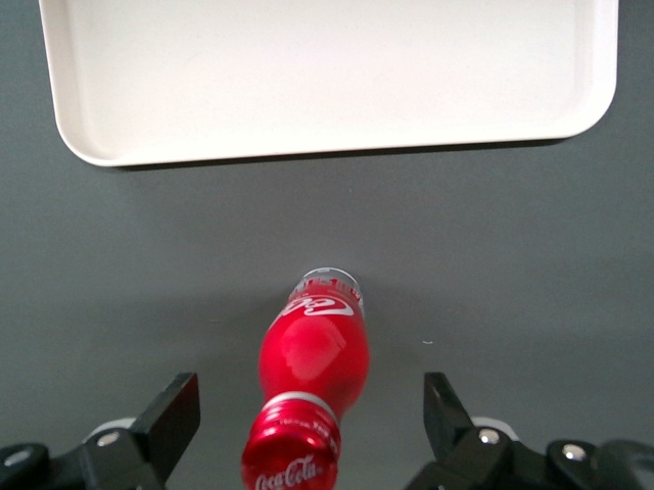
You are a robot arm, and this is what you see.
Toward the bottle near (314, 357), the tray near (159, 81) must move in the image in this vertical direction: down.
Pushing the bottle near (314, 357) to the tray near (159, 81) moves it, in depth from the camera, farther
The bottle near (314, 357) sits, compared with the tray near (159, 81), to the right in the photo.
